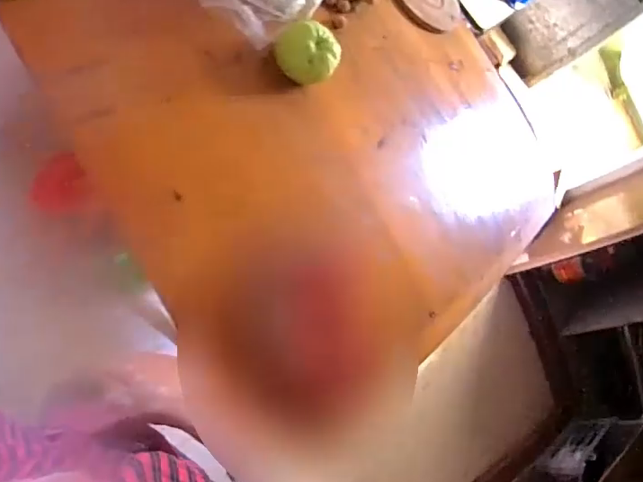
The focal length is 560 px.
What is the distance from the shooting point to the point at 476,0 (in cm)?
116.3

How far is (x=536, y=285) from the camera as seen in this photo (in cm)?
200.6

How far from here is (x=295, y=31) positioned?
761 mm

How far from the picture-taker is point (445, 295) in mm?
900

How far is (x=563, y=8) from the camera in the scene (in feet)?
6.489

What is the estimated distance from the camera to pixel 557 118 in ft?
7.671

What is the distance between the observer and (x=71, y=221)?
117.0 centimetres

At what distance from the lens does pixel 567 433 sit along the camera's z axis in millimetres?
1921
